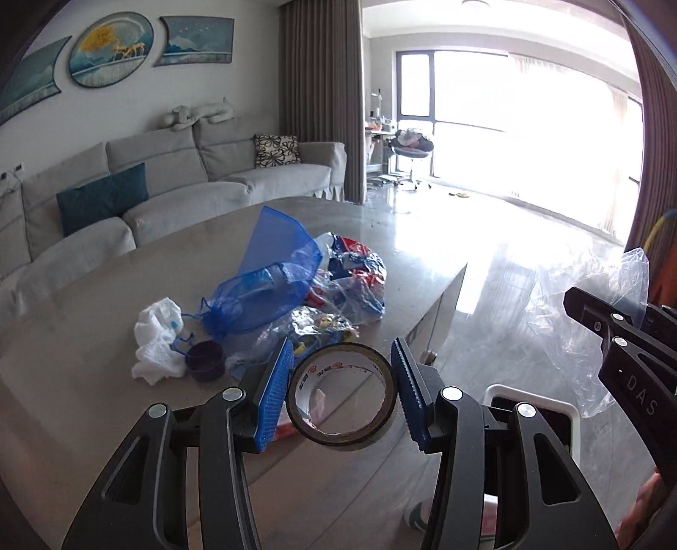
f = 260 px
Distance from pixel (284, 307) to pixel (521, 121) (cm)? 383.5 cm
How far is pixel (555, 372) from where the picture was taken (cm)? 64.1 cm
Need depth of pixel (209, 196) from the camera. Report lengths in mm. 1247 mm
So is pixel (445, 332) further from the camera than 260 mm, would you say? yes
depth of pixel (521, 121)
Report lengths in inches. 90.3 in
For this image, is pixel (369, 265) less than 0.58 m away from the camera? yes
